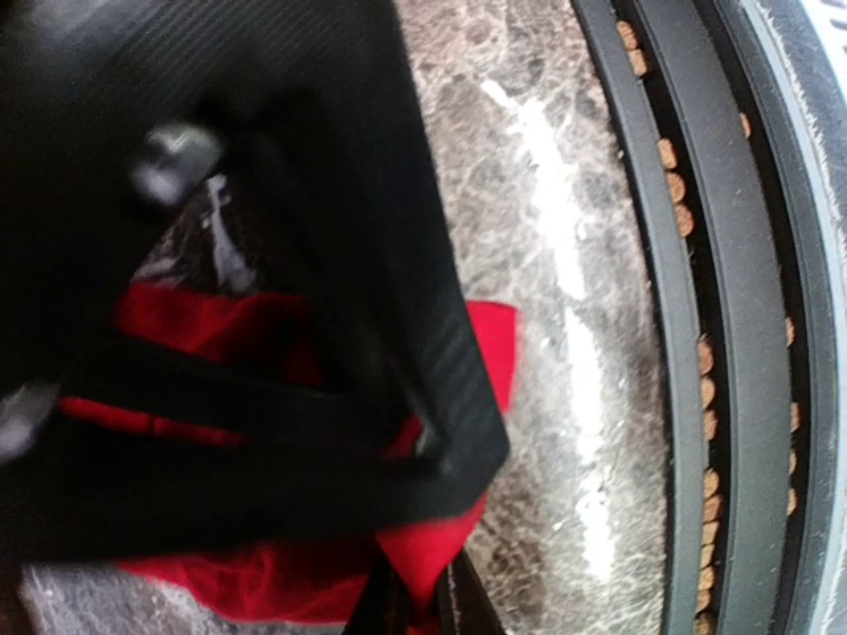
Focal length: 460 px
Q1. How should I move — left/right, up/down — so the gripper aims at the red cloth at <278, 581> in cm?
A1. Left by 3.4 cm, then down by 1.1 cm

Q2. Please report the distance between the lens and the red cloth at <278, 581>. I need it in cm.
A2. 9.4 cm

